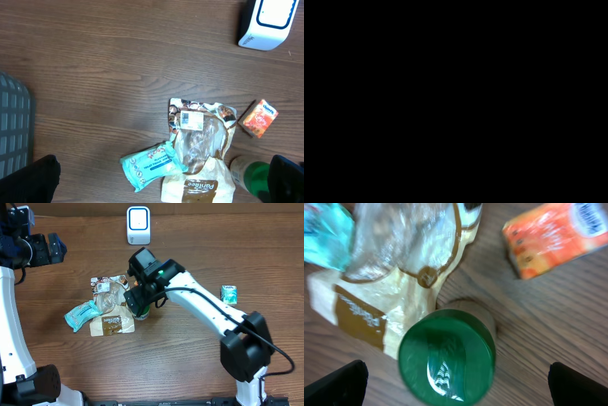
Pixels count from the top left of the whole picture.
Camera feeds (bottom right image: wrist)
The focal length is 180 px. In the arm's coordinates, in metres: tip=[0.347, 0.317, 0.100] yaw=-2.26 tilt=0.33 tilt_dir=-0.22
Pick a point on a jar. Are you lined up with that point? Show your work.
Jar: pixel (446, 355)
Spot straight below the gripper: (464, 362)
Gap right in the picture: about -0.010 m
Gap up in the picture: about 0.004 m
Picture right, in the arm's axes = (cos(yaw), sin(yaw)) = (cos(-2.26), sin(-2.26)) = (-0.636, -0.772)
Picture up, in the arm's axes = (-sin(yaw), cos(yaw)) = (0.772, -0.636)
Move = gap right * picture right + gap up * picture up = -0.010 * (-0.636, -0.772) + 0.004 * (0.772, -0.636) = (0.009, 0.005) m
Target = tip + move = (0.347, 0.317) + (0.009, 0.005) = (0.356, 0.322) m
Length of the move = sqrt(0.009^2 + 0.005^2) = 0.010 m
Lined up (within 0.02 m)? 0.010 < 0.02, so yes
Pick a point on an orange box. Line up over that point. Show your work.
Orange box: pixel (556, 239)
Spot straight below the gripper: (464, 362)
Gap right in the picture: about 0.066 m
Gap up in the picture: about 0.079 m
Picture right, in the arm's axes = (cos(yaw), sin(yaw)) = (cos(-2.26), sin(-2.26)) = (-0.636, -0.772)
Picture up, in the arm's axes = (-sin(yaw), cos(yaw)) = (0.772, -0.636)
Move = gap right * picture right + gap up * picture up = 0.066 * (-0.636, -0.772) + 0.079 * (0.772, -0.636) = (0.019, -0.101) m
Target = tip + move = (0.347, 0.317) + (0.019, -0.101) = (0.366, 0.216) m
Length of the move = sqrt(0.019^2 + (-0.101)^2) = 0.103 m
Lined up already (within 0.02 m)? 0.103 >= 0.02, so no
